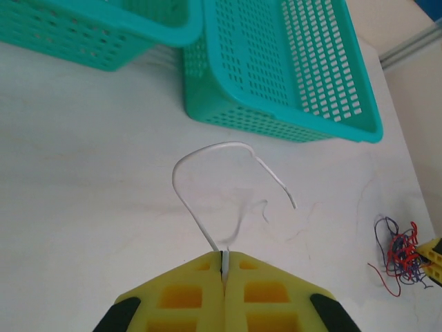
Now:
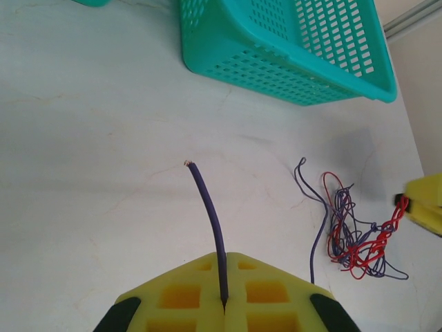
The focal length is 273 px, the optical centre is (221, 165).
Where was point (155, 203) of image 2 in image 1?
[159, 242]
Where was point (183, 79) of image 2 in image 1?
[185, 127]
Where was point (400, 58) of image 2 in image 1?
[397, 86]
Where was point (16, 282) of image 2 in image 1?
[40, 317]
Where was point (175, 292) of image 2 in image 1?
on the gripper
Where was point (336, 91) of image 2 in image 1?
[325, 133]
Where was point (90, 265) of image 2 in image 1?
[102, 301]
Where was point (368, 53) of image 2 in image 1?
[356, 97]
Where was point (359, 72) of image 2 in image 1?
[348, 113]
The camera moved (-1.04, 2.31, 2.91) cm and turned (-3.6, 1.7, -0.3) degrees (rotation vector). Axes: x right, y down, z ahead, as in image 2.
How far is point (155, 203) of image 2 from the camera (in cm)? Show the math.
Same point in image 1: (159, 242)
Lens distortion: small
Without the rotation = (159, 242) rotated by (3.6, -1.7, 0.3) degrees = (151, 224)
Disparity in y = 224 - 203 = 21 px
Pixels from centre = 224 - 165 = 59 px
Depth = (focal length * move down - pixels from centre * move ahead) / disparity = (273 * 2.31 - 59 * 2.91) / 21 = (630.63 - 171.69) / 21 = 458.94 / 21 = 21.9 cm
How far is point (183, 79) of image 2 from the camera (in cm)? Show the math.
Same point in image 1: (185, 127)
Lens distortion: small
Without the rotation = (185, 127) rotated by (3.6, -1.7, 0.3) degrees = (177, 109)
Disparity in y = 109 - 79 = 30 px
Pixels from centre = 109 - 165 = -56 px
Depth = (focal length * move down - pixels from centre * move ahead) / disparity = (273 * 2.31 - (-56) * 2.91) / 30 = (630.63 - (-162.96)) / 30 = 793.59 / 30 = 26.5 cm
